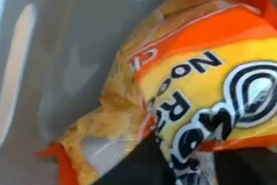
I need to point straight at the orange noodle packet at (231,105). How much left/right, how much up/down? Use a full sentence.
Lining the jaws up with the orange noodle packet at (231,105) requires a translation of 0.3 in to the right and 1.0 in up.

